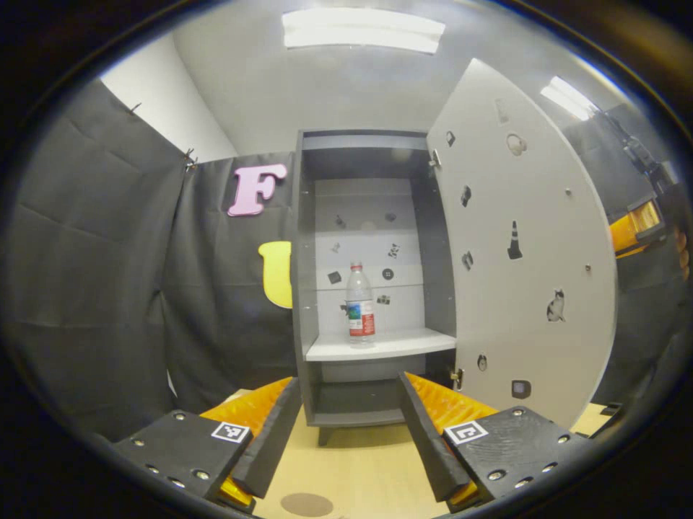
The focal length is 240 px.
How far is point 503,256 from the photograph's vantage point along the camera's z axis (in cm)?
30.9

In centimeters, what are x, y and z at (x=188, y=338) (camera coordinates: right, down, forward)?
(-76.0, 42.7, 85.3)

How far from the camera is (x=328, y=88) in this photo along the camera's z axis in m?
1.63

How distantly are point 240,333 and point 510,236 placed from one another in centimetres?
102.4

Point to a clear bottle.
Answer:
[359, 303]

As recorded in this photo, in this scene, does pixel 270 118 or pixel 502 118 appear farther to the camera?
pixel 270 118

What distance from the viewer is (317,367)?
0.63 metres

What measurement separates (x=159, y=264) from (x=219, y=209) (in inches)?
17.61

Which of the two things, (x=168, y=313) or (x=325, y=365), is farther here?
(x=168, y=313)

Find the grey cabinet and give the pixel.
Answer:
[303,289]

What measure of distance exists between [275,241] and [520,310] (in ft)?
3.10

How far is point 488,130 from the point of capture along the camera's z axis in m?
0.28

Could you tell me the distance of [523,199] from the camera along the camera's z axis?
0.24 metres

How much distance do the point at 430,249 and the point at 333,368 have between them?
0.56m

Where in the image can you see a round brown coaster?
(306, 504)

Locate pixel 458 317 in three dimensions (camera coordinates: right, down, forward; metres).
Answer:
(0.259, 0.152, 0.472)

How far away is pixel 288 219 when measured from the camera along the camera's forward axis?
40.66 inches

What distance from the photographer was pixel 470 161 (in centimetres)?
37.0

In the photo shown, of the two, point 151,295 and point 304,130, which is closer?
point 304,130

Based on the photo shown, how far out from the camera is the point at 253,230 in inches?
39.64
